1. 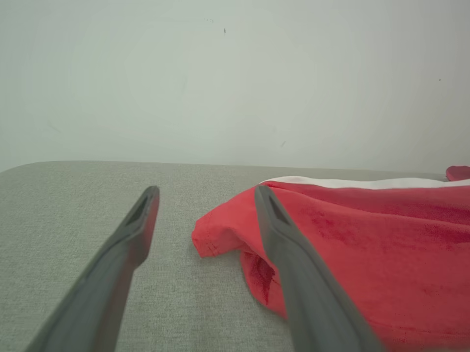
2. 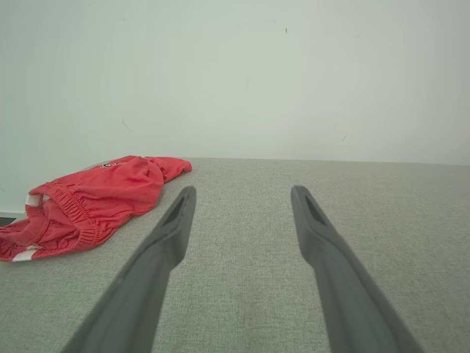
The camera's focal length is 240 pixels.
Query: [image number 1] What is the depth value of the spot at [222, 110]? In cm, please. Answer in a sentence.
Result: The spot at [222, 110] is at a depth of 58.4 centimetres.
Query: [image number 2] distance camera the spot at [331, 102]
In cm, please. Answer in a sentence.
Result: The z-distance from the camera to the spot at [331, 102] is 59.3 centimetres.
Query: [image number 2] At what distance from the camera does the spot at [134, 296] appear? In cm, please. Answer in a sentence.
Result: The distance from the camera to the spot at [134, 296] is 6.0 centimetres.
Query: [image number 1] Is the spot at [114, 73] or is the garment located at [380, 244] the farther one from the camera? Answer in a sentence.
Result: In terms of distance to the camera, between the spot at [114, 73] and the garment located at [380, 244] the larger belongs to the spot at [114, 73].
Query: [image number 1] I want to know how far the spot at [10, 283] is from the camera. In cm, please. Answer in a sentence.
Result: The z-distance from the camera to the spot at [10, 283] is 18.0 centimetres.
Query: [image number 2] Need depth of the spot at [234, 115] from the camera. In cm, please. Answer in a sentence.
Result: Seen from the camera, the spot at [234, 115] lies at a depth of 61.2 centimetres.
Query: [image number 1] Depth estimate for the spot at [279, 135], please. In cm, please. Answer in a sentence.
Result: From the lens, the spot at [279, 135] is about 63.9 centimetres away.
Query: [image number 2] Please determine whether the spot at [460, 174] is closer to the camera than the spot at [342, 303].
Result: No.
